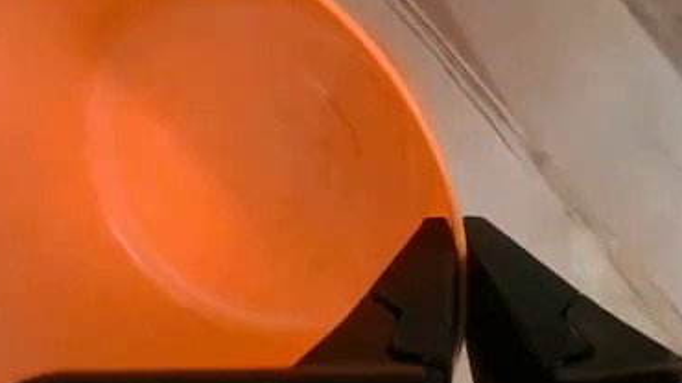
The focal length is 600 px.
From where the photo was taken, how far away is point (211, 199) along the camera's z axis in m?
0.151

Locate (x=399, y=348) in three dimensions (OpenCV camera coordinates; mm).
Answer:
(6, 16, 62)

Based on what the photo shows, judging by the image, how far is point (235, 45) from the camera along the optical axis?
0.437 ft

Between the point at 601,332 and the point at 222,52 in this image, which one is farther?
the point at 222,52

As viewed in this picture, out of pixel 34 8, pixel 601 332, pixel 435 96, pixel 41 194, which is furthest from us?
pixel 435 96

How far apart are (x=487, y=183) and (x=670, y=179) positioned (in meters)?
0.053

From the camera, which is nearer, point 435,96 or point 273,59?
point 273,59

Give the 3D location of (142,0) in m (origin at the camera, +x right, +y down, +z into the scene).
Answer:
(-0.042, -0.041, 0.130)

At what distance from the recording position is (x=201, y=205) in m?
0.152

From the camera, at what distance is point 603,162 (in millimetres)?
167

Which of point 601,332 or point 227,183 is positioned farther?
point 227,183

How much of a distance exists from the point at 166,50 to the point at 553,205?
4.63 inches

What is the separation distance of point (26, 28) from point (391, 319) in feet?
0.339

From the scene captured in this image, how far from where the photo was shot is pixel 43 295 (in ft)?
0.472

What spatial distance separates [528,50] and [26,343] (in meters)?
0.141

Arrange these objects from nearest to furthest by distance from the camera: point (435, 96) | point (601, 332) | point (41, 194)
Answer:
point (601, 332) < point (41, 194) < point (435, 96)

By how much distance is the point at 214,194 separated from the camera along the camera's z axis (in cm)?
15.1

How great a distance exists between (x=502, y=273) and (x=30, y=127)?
0.113 metres

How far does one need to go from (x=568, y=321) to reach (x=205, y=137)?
0.336ft

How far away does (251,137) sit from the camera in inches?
5.62

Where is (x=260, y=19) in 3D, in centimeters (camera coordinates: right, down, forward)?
(-1.7, -3.7, 12.9)

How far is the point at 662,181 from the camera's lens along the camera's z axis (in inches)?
6.46

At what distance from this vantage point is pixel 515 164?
0.177m
